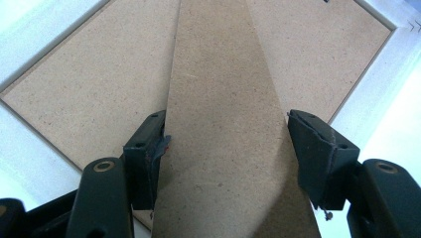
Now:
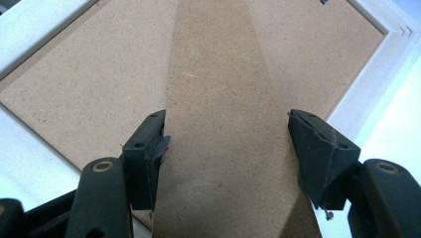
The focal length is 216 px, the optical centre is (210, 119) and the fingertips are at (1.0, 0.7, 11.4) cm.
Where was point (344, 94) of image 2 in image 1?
[351, 92]
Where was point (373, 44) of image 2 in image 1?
[381, 40]
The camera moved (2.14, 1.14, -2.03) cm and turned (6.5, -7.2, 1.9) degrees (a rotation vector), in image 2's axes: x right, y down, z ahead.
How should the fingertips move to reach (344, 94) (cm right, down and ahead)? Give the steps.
In image 1: (351, 92)
Lens distortion: small
With the camera's turn undone = (351, 92) rotated by (-6.5, 7.2, -1.9) degrees = (391, 110)
Parallax in x = 391 - 344 = 47 px
Pixels from centre = 391 - 210 = 181 px
Depth = (focal length * move right - pixels from centre * move ahead) / parallax = (216 * 2.14 - 181 * (-2.03)) / 47 = (462.24 - (-367.43)) / 47 = 829.67 / 47 = 17.7 cm
Right of the camera = (x - centre x) * depth / focal length = (344 - 210) * 17.7 / 216 = 11.0 cm
Down from the camera = (y - centre y) * depth / focal length = (94 - 119) * 17.7 / 216 = -2.0 cm
Offset = (right, down, depth) - fingertips = (11.0, -2.0, 17.7) - (1.0, 0.7, 11.4) = (10.0, -2.7, 6.3) cm
Would closing now pinch that exact spot? no
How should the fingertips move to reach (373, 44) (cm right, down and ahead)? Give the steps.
In image 1: (381, 40)
Lens distortion: small
With the camera's turn undone = (381, 40) rotated by (-6.5, 7.2, -1.9) degrees = (420, 53)
Parallax in x = 420 - 373 = 47 px
Pixels from centre = 420 - 210 = 210 px
Depth = (focal length * move right - pixels from centre * move ahead) / parallax = (216 * 2.14 - 210 * (-2.03)) / 47 = (462.24 - (-426.3)) / 47 = 888.54 / 47 = 18.9 cm
Right of the camera ~ 14.4 cm
Down from the camera ~ -6.7 cm
Offset = (right, down, depth) - fingertips = (14.4, -6.7, 18.9) - (1.0, 0.7, 11.4) = (13.4, -7.4, 7.5) cm
Would closing now pinch that exact spot? no
